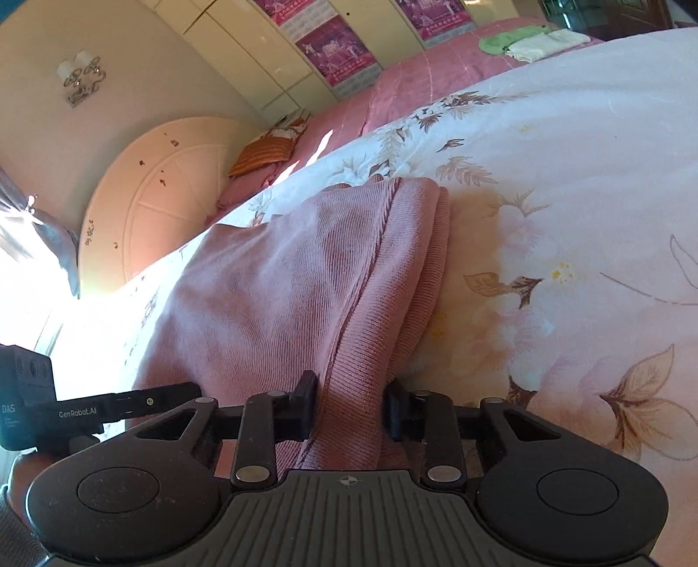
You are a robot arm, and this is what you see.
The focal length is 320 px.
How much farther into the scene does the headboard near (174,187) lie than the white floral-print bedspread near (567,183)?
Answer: Approximately 129.5 centimetres
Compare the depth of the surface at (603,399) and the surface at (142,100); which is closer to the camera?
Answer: The surface at (603,399)
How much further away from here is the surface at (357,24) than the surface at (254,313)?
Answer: Approximately 138.4 centimetres
